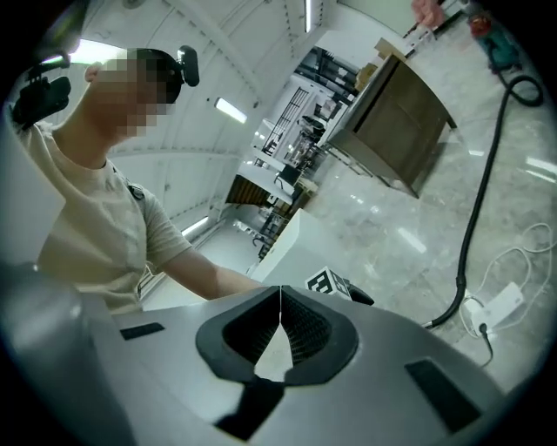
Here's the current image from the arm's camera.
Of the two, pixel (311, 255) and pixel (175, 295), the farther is pixel (175, 295).
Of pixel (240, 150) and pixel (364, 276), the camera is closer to pixel (364, 276).
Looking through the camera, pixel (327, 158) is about 3.59 m away.
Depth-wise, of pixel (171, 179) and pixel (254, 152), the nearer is pixel (171, 179).
